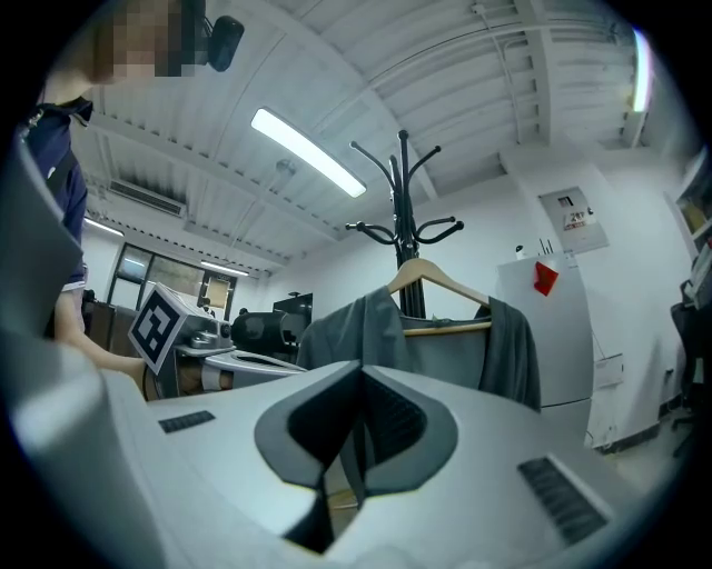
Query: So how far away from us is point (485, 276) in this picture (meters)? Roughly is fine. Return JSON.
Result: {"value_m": 1.27}
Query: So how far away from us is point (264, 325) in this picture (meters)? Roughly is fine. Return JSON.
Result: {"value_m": 0.67}
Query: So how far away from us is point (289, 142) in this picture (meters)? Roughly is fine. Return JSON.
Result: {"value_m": 1.00}
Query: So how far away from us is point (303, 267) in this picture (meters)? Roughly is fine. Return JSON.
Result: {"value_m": 3.38}
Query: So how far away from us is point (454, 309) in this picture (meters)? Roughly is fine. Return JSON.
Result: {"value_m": 1.39}
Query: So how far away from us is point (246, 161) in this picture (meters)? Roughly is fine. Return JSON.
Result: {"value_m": 1.45}
